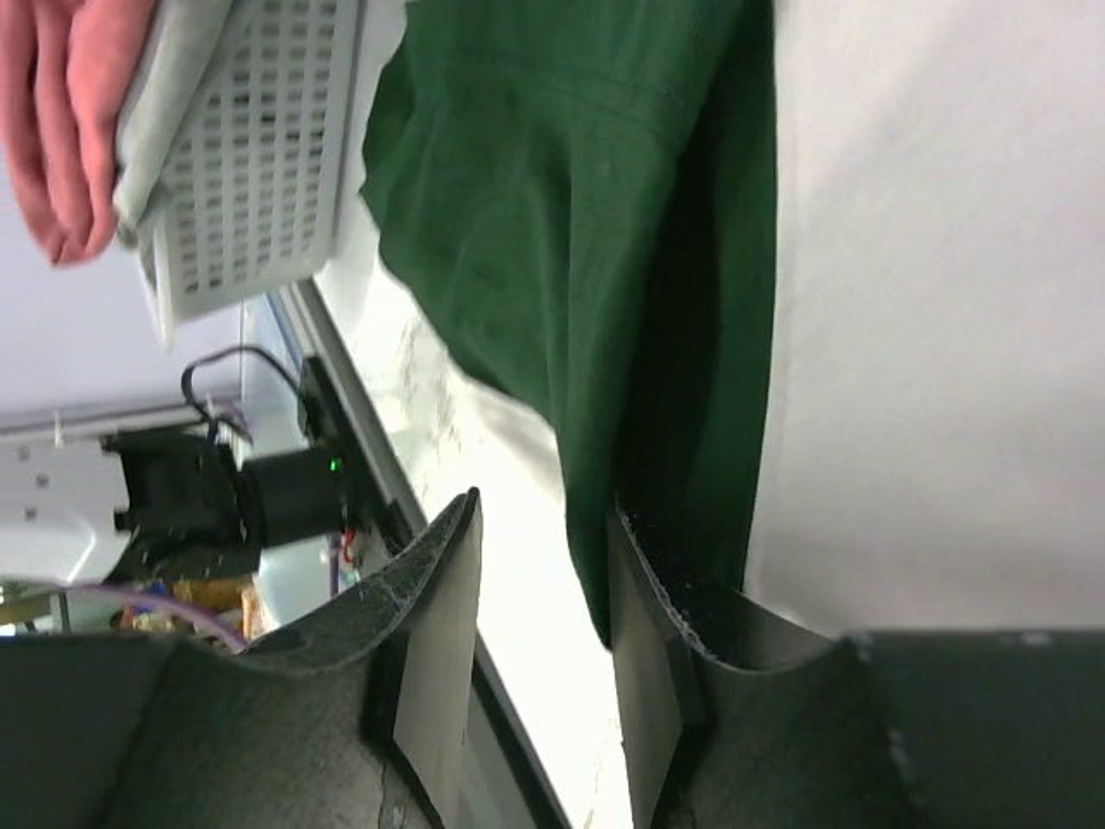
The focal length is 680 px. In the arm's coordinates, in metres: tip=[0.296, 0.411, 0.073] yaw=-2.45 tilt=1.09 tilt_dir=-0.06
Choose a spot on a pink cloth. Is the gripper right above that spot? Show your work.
Pink cloth: at (71, 52)
Spot straight below the gripper: (580, 499)
Offset right in the image: about -0.201 m
Offset up in the image: about 0.131 m
Image right, in the arm's axes = (cos(yaw), sin(yaw)) = (cos(-2.45), sin(-2.45)) = (-0.770, -0.638)
Image up, in the arm's axes = (-sin(yaw), cos(yaw)) = (0.638, -0.770)
Move = offset right * image right + offset up * image up = -0.201 * (-0.770, -0.638) + 0.131 * (0.638, -0.770) = (0.238, 0.027) m
Goal = tip + move = (0.296, 0.411) + (0.238, 0.027) = (0.534, 0.438) m
Length of the move = sqrt(0.238^2 + 0.027^2) = 0.240 m
Lined up (within 0.02 m)? 0.240 >= 0.02, so no
